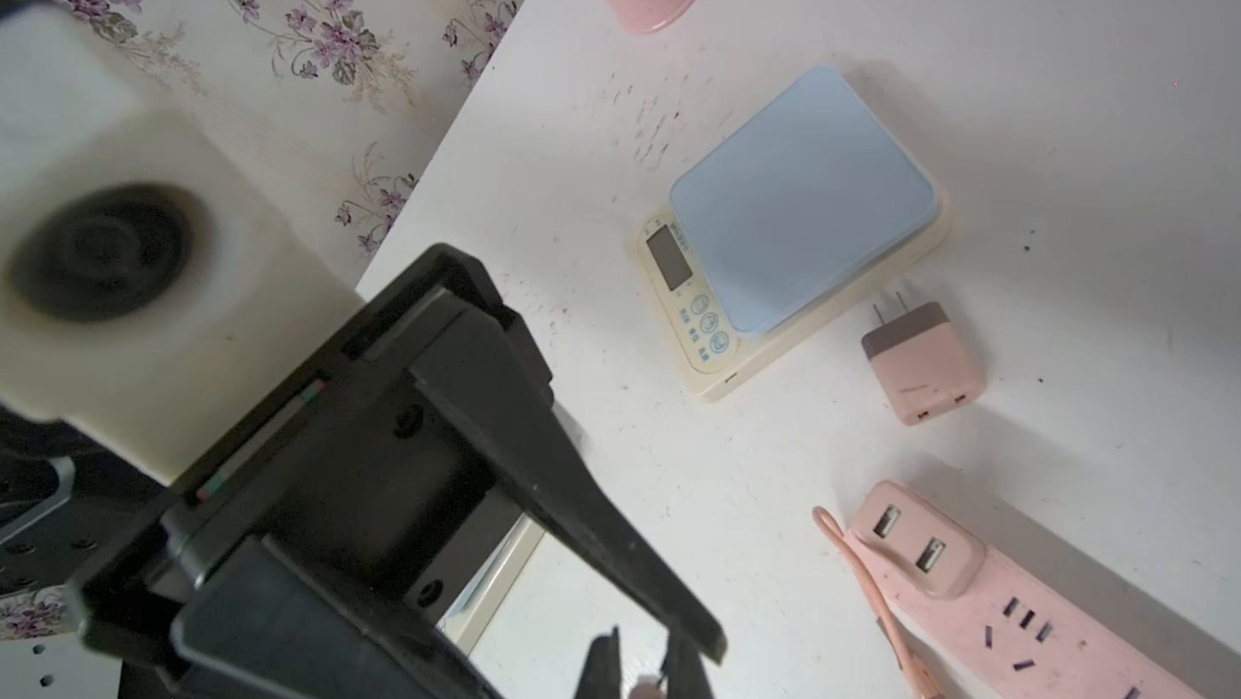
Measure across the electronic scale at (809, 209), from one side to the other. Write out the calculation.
Physical size ≈ 13.0 cm
Edges: (705, 156), (836, 314)
Size in pixels = √((836 − 705)² + (314 − 156)²) = 205 px
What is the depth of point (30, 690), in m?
0.33
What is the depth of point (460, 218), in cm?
56.6
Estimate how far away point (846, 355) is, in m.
0.33
